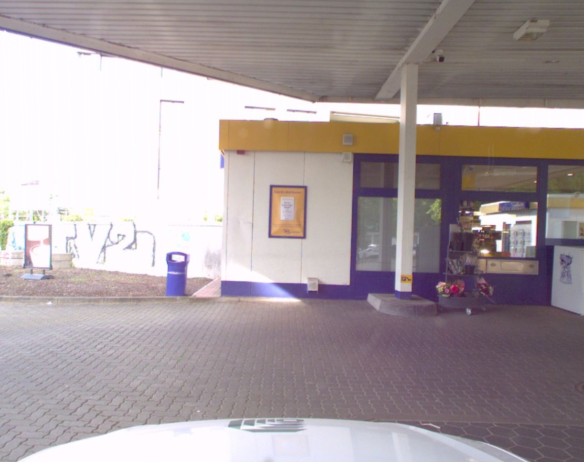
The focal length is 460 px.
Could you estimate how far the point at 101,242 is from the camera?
17.2 m

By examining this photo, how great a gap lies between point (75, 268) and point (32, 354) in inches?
528

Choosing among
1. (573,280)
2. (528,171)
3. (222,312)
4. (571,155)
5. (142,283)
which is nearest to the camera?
(222,312)

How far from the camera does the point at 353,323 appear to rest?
735 cm

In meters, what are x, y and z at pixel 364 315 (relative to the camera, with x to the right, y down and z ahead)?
(1.21, 1.42, 7.92)

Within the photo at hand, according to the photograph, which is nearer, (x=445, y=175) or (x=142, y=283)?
(x=445, y=175)

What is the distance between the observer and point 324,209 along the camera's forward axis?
30.9 ft

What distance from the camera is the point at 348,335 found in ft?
21.6

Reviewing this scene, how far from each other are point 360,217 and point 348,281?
1308 mm

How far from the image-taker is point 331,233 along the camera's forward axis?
9.42 meters

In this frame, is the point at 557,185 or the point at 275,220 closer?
the point at 275,220

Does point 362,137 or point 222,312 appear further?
point 362,137

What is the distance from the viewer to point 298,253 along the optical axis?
9388 mm

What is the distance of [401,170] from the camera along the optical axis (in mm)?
8677

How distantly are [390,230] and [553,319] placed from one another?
3.19 meters

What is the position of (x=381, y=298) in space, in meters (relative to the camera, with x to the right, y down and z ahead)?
(1.60, 1.21, 8.57)

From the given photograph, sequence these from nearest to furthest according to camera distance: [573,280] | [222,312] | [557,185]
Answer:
[222,312], [573,280], [557,185]

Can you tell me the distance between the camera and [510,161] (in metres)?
9.59

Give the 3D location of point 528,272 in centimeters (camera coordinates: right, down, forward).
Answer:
(468, 83, 958)

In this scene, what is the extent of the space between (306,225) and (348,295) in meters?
1.64

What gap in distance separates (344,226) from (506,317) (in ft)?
10.8

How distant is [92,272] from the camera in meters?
15.8

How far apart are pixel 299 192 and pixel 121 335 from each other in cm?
451
